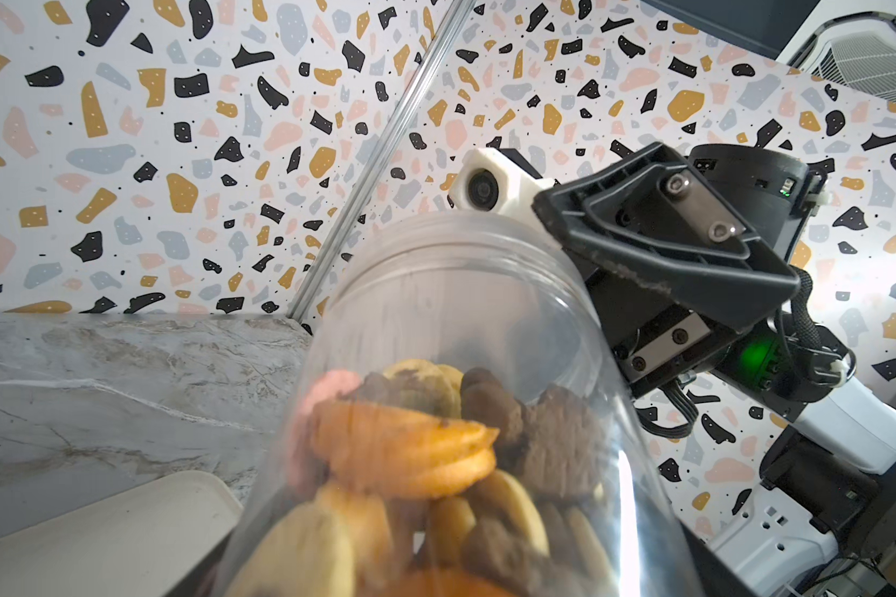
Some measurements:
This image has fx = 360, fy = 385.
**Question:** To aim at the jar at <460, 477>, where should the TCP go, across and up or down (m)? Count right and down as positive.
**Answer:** -0.001, -0.040

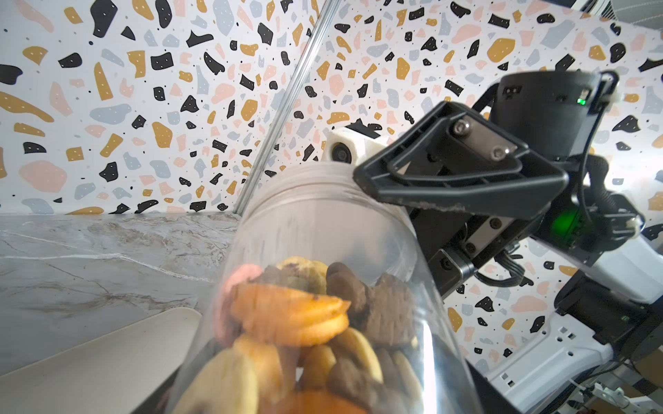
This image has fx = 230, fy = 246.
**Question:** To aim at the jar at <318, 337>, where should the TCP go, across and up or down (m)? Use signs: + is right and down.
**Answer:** -0.002, -0.039

